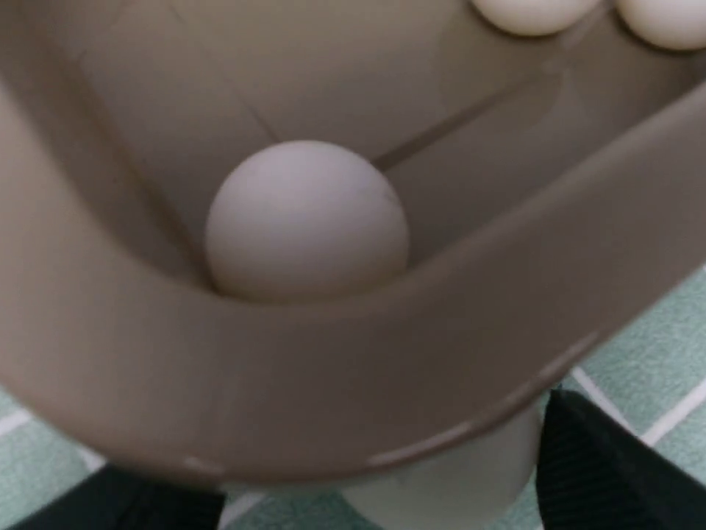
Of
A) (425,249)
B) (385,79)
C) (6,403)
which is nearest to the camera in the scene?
(6,403)

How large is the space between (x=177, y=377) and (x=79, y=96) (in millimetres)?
135

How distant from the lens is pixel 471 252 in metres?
0.062

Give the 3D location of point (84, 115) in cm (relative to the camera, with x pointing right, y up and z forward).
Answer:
(-6.4, 3.6, 16.1)

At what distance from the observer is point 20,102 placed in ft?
0.210

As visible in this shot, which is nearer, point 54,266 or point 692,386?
point 54,266

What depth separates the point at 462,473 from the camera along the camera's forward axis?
10.9 centimetres

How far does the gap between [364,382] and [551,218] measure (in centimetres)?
2.5

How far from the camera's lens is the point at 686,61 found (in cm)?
19.5

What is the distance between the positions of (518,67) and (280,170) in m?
0.095

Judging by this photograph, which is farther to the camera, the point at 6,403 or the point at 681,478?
the point at 6,403

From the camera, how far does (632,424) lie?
0.487ft

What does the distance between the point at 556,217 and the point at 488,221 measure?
0.102 m

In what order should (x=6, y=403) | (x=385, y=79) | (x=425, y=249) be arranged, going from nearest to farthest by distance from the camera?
(x=6, y=403) → (x=425, y=249) → (x=385, y=79)

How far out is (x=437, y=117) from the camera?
0.178 m

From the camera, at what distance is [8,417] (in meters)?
0.136

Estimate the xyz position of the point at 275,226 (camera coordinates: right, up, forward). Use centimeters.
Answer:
(-1.4, 0.7, 12.1)

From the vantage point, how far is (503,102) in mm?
183

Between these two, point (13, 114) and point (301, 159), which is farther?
point (301, 159)

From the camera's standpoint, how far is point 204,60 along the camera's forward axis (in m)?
0.178

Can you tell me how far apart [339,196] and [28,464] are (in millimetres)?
81

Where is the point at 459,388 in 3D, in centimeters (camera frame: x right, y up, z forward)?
(0.9, -1.0, 5.5)
